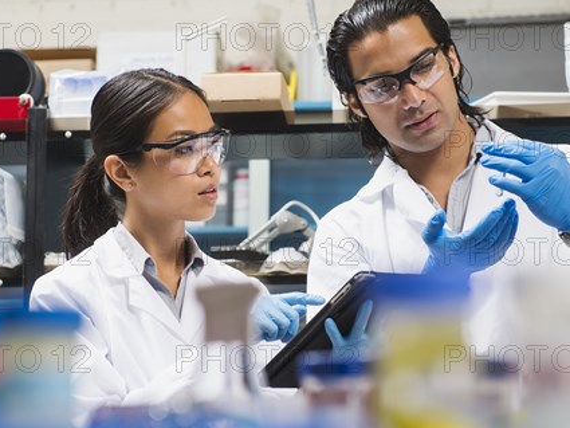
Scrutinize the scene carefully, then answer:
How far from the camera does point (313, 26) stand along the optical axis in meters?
4.13

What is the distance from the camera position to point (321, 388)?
498 millimetres

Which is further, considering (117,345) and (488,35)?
(488,35)

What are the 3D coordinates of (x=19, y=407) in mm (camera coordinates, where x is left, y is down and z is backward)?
(141, 102, -474)

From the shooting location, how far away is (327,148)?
104 inches

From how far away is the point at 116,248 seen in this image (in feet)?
5.53

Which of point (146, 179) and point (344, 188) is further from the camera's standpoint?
point (344, 188)

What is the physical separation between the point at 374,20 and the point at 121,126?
1.70 ft

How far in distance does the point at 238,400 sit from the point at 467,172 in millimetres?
1334

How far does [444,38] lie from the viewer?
168 centimetres

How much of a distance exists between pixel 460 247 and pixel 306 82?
1977 millimetres

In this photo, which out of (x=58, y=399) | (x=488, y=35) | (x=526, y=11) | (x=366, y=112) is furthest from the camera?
(x=526, y=11)

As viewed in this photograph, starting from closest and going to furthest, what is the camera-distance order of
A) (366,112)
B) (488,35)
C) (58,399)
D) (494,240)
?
(58,399)
(494,240)
(366,112)
(488,35)

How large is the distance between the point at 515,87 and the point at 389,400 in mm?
2978

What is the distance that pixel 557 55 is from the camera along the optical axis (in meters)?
3.25

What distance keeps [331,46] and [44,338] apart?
1.32 m

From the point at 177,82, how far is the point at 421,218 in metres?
0.55

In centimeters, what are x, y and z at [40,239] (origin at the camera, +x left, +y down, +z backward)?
(71, 7, -260)

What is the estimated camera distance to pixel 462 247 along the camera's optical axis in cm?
141

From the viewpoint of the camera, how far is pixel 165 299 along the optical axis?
66.1 inches

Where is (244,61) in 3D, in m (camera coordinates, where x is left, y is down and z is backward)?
(0.15, -0.56, -3.25)

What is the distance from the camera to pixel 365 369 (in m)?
0.54

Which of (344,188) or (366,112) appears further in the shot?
(344,188)
